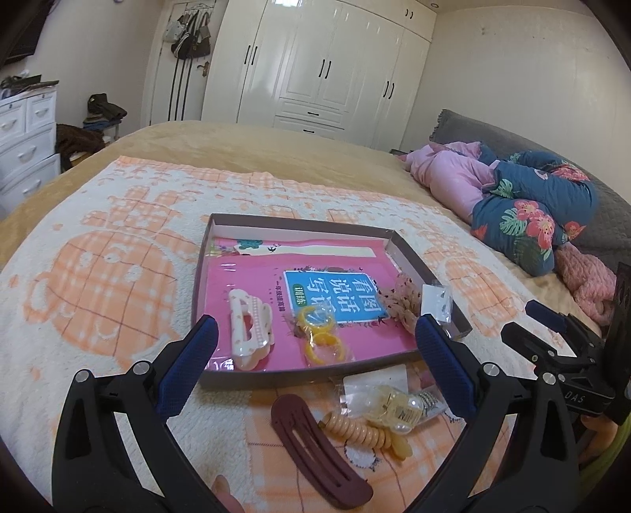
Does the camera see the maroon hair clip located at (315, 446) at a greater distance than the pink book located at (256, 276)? nope
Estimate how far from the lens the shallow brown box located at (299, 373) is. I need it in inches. Roughly 6.5 inches from the viewpoint.
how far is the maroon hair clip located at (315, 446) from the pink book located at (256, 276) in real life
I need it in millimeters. That's roughly 200 millimeters.
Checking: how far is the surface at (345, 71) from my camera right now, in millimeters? Roughly 2112 millimeters from the viewpoint.
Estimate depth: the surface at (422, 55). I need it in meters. The depth is 2.048 meters.
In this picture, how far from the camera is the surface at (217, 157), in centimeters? 65.7 centimeters or so.
